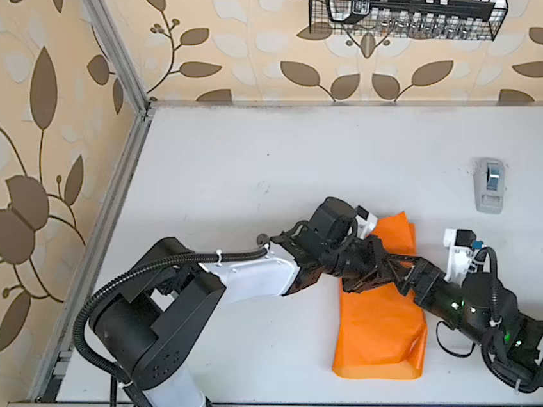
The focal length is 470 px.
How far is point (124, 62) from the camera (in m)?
1.148
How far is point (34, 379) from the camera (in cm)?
86.0
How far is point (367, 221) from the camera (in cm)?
85.7
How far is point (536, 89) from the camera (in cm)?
122.1
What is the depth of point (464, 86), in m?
1.218
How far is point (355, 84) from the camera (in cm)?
122.0
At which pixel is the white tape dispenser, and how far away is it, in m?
(489, 173), 1.026 m
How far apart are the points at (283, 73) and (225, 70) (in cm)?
14.7
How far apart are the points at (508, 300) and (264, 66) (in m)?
0.803
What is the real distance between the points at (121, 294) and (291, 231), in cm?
29.7
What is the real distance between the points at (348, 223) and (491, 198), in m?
0.412
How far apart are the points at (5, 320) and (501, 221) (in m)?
0.937
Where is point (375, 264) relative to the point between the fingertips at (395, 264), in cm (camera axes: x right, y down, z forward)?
-4.0, -1.5, -6.4
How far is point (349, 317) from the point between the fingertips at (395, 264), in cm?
12.0
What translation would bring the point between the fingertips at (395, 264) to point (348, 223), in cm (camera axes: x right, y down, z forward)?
-8.5, -8.6, -9.6
